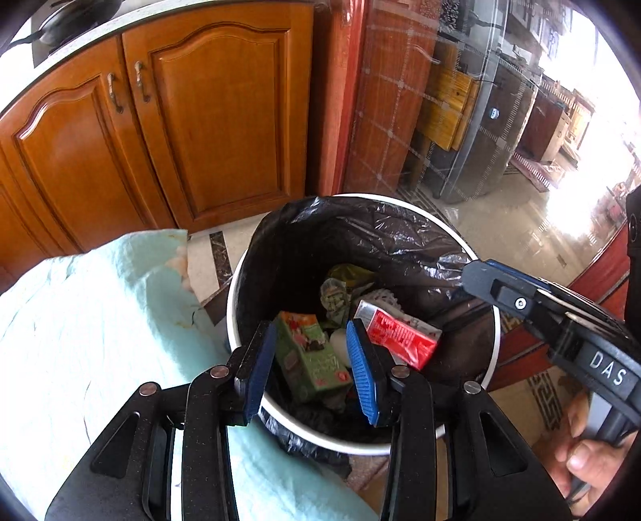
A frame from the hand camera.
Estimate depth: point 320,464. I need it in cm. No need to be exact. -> Close to 13 centimeters.
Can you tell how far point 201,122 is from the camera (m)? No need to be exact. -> It's about 0.51 meters away.
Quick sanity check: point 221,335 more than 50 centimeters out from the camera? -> Nope.
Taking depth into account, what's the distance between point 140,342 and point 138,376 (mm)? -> roughly 27 millimeters
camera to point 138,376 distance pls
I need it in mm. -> That's 139 millimeters.
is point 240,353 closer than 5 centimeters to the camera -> Nope.
